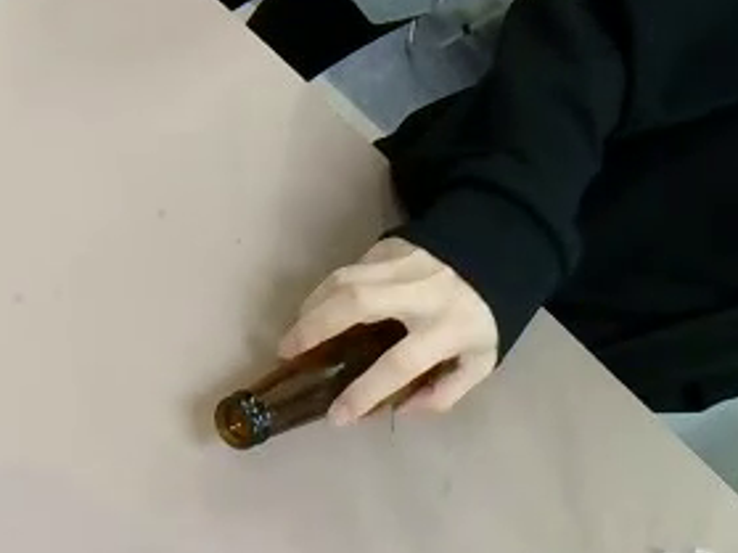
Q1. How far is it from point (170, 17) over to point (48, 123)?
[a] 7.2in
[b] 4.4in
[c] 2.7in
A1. [b] 4.4in

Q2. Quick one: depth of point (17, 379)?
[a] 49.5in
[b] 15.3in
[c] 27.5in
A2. [b] 15.3in

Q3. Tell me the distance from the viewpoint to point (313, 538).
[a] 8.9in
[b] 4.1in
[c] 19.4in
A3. [c] 19.4in

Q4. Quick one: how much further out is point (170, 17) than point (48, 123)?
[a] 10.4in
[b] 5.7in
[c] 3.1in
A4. [c] 3.1in

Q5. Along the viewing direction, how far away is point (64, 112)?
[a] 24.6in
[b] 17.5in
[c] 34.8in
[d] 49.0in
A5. [b] 17.5in

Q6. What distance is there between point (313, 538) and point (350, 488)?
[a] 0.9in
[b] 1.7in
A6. [b] 1.7in

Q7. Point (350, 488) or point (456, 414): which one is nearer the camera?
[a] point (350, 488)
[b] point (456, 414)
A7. [a] point (350, 488)

